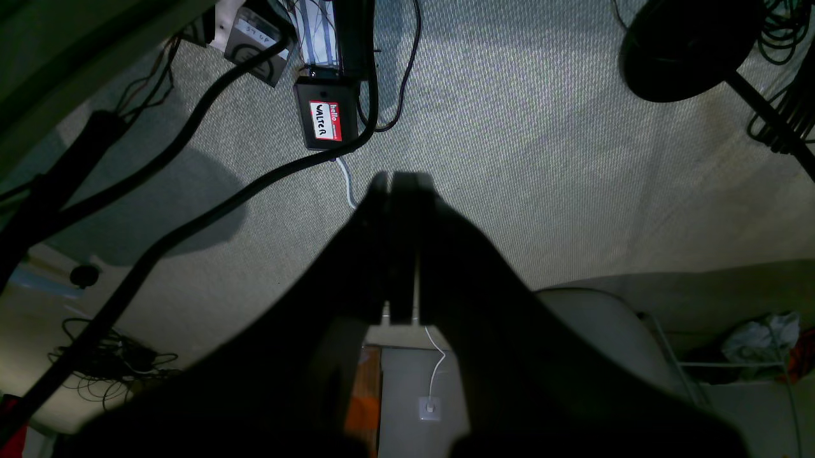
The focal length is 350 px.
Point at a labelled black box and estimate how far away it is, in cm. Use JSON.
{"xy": [325, 119], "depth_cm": 59.9}
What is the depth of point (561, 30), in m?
0.593
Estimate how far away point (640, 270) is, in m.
1.128
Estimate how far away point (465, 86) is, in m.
0.664
